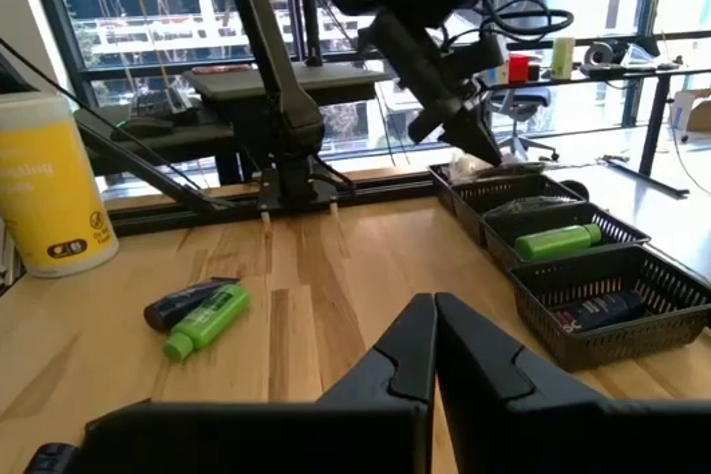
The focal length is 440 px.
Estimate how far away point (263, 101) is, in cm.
99.9
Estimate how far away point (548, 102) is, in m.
3.360
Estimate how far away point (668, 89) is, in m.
2.802
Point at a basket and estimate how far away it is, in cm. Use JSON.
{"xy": [557, 281], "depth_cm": 44.0}
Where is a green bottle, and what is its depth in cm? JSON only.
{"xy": [209, 319], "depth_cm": 41.7}
